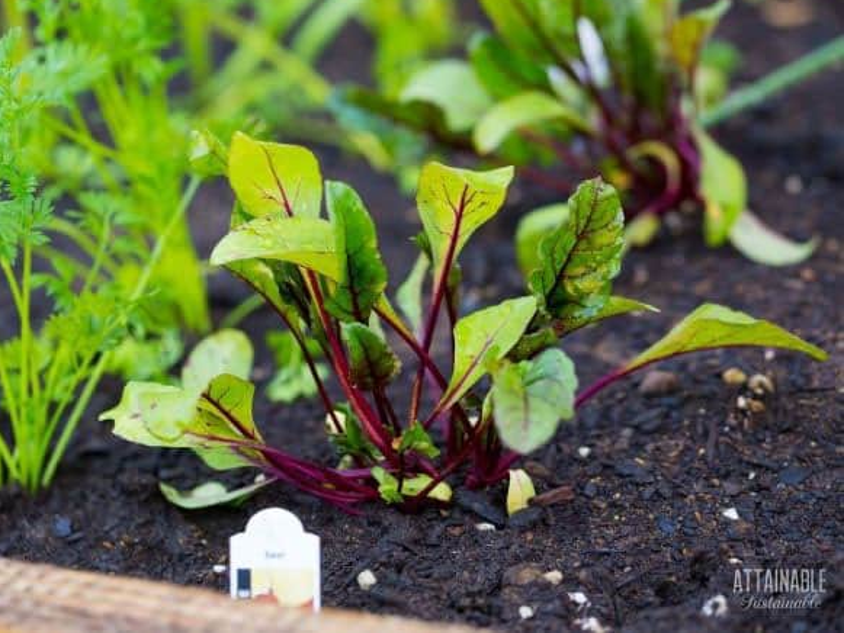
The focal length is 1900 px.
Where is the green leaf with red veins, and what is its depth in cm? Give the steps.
Position in the image: (191, 418)
Edges: (103, 413), (254, 426)
Apparent size = sqrt((254 - 103)^2 + (426 - 413)^2) = 152 px
True size: about 4.6 cm
Depth = focal length * true size / apparent size = 1900 * 4.6 / 152 = 57.5 cm
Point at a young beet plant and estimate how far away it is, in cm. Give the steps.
Position in the image: (375, 331)
Edges: (125, 389), (817, 349)
Apparent size = sqrt((817 - 125)^2 + (389 - 349)^2) = 693 px
True size: about 21.2 cm
Depth = focal length * true size / apparent size = 1900 * 21.2 / 693 = 58.1 cm
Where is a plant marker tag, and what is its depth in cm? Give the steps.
Position in the image: (275, 561)
Edges: (249, 521), (313, 610)
Apparent size = sqrt((313 - 249)^2 + (610 - 521)^2) = 110 px
True size: about 3.2 cm
Depth = focal length * true size / apparent size = 1900 * 3.2 / 110 = 55.3 cm
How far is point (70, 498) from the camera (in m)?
0.66
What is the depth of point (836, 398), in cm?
64.6
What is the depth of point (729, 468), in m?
0.62
